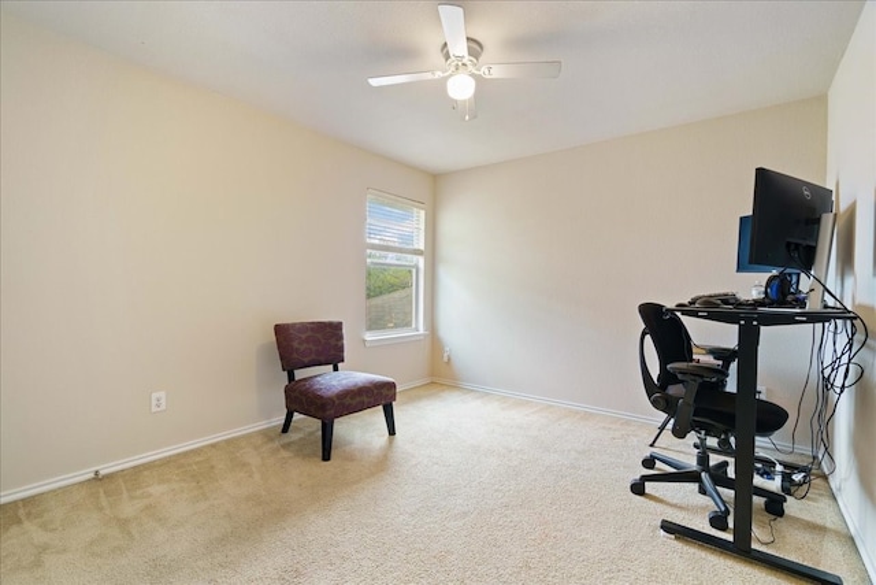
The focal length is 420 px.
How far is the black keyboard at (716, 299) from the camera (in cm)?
192.2
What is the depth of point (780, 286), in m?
2.05
